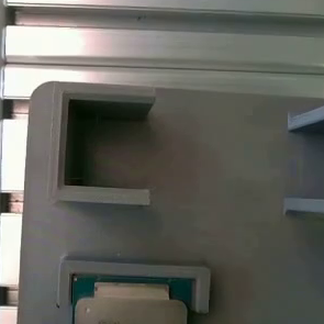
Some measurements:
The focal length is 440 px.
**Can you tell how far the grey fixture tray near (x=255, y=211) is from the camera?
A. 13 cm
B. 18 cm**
B.

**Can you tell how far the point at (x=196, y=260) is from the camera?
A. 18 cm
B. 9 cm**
A.

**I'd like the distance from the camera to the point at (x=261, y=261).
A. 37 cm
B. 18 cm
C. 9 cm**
B.

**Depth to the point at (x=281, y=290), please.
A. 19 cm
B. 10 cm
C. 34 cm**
A.

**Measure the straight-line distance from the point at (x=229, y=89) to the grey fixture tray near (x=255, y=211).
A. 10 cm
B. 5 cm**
B.

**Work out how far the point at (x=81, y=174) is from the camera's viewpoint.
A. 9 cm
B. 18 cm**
B.

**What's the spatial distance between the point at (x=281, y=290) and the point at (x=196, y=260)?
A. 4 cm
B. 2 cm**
A.

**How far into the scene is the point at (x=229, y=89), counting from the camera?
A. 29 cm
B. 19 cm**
B.

